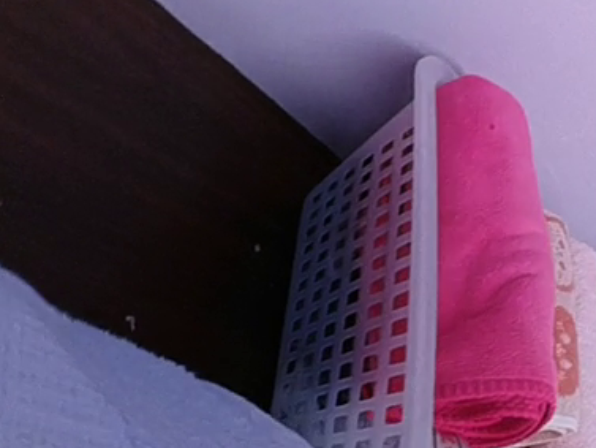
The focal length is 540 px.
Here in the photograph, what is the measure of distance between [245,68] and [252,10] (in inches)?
1.67

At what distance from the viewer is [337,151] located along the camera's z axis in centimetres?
35.1

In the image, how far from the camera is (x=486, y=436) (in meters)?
0.197

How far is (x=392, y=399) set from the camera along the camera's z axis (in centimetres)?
16.8

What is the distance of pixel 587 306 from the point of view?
309 mm

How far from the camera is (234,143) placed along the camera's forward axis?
0.919ft

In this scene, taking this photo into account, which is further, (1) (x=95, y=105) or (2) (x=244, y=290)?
(2) (x=244, y=290)

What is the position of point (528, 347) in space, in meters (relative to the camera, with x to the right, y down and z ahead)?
(0.078, 0.041, 0.167)

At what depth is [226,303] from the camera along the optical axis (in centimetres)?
24.5

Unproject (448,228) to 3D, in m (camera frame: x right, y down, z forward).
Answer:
(0.056, 0.002, 0.196)

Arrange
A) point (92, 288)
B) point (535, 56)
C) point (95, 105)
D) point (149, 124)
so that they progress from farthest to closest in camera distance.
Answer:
1. point (535, 56)
2. point (149, 124)
3. point (95, 105)
4. point (92, 288)

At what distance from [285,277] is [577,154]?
20.8 cm

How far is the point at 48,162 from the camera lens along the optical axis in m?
0.193

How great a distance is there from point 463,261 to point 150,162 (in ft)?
0.459

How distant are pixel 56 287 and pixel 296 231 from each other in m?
0.148

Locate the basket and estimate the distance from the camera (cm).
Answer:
(358, 307), 20.9 cm

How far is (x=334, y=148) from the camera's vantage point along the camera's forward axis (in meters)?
0.349

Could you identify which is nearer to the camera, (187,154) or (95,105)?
(95,105)
